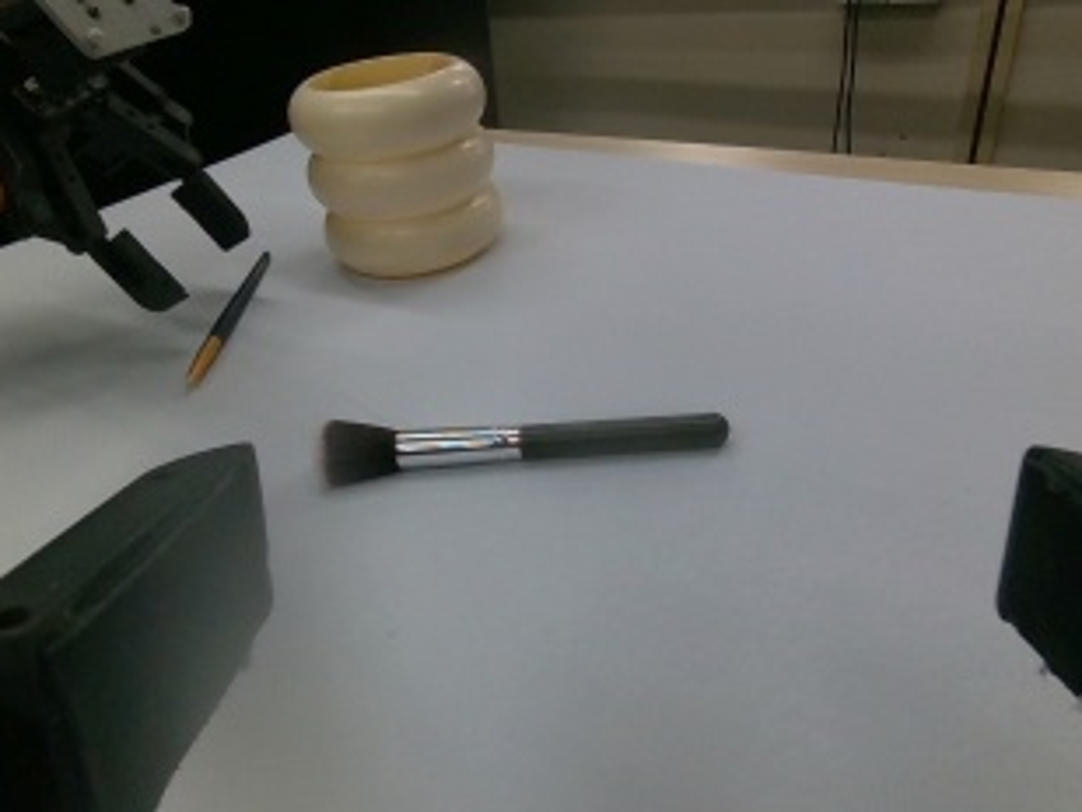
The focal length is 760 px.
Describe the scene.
A brush with a dark handle and a silver band lies on a pale tabletop, with a slim dark and orange-brown pointed object farther back. A cream-coloured holder shaped like three stacked rings stands near the back. Dark gripper fingers show at the lower edges, and another robot gripper is at the upper left.

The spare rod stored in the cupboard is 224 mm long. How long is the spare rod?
The spare rod is 224 mm long.

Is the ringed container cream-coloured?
Yes, it's cream-coloured.

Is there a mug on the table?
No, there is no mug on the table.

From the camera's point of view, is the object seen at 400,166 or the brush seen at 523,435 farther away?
object seen at 400,166

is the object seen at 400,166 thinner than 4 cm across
no

